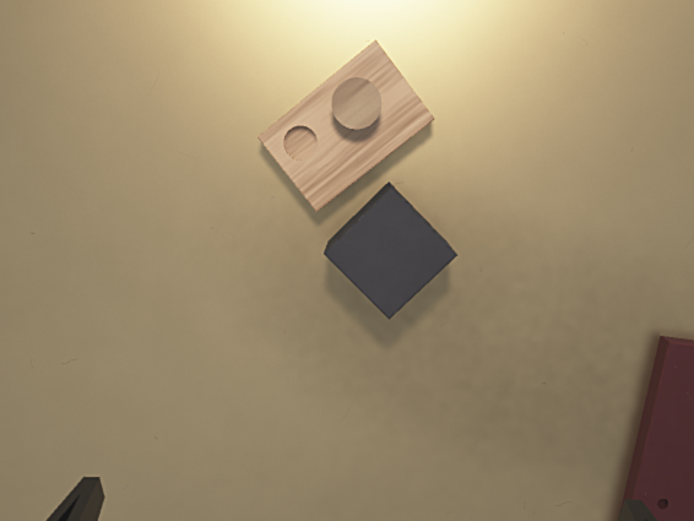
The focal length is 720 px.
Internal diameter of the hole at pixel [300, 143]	1.4 centimetres
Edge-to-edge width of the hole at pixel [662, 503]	0.5 centimetres
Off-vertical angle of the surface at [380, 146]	90°
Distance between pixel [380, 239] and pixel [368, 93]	5.9 centimetres
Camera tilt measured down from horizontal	80°
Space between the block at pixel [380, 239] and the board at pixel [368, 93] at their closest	0.9 centimetres
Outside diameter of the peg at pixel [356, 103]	2.0 centimetres
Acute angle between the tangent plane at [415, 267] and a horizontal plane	0°
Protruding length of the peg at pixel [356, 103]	1.1 centimetres
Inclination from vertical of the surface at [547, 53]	90°
